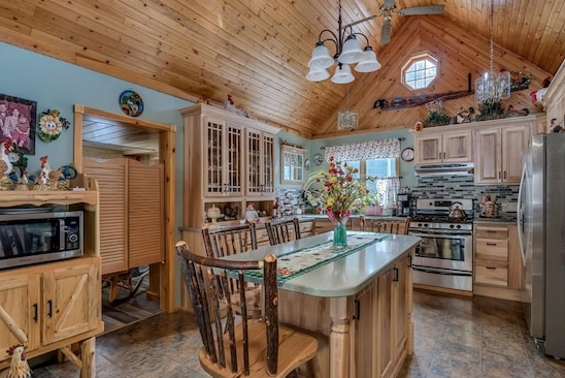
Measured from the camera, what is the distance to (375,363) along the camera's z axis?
183cm

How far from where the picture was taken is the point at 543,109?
4.00m

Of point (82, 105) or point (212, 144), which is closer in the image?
point (82, 105)

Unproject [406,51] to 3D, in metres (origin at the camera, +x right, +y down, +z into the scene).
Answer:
(2.08, -2.31, 5.21)

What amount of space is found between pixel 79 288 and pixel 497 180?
4.92 meters

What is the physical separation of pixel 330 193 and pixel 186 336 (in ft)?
6.60

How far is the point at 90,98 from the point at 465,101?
508cm

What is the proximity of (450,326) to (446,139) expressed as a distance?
2.65m

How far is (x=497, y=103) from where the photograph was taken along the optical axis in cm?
434

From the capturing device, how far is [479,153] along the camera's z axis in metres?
4.35

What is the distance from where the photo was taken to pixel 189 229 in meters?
3.59

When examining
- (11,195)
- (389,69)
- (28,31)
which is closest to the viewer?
(11,195)

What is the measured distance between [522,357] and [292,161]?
13.8ft

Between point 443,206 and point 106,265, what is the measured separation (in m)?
4.69

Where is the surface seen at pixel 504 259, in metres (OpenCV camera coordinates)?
(2.80, 0.89, 3.93)

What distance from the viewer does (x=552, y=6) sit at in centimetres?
304

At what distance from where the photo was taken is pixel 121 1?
2544 mm

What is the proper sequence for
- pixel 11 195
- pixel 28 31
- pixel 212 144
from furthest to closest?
pixel 212 144 > pixel 28 31 > pixel 11 195

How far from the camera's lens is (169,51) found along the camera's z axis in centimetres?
318

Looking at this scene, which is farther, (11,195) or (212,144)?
(212,144)

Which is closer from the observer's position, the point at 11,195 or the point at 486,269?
the point at 11,195

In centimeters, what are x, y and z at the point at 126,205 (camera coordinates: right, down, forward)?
(-177, 18, 343)

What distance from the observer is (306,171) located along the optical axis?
625cm
